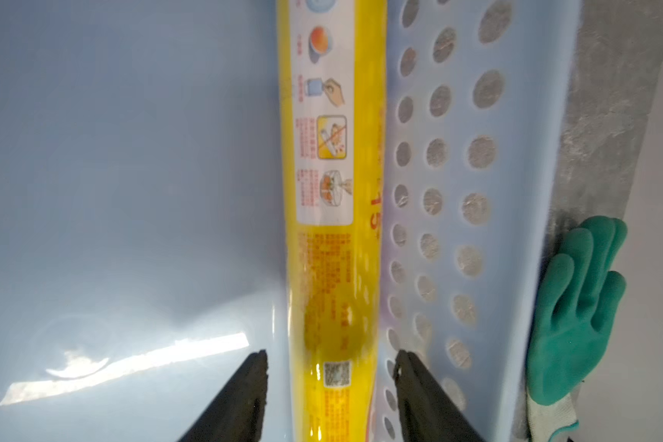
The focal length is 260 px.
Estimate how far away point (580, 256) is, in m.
0.208
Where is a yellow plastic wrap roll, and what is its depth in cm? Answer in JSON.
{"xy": [331, 32], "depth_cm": 7.4}
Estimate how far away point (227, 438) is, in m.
0.064
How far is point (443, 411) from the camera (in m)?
0.065
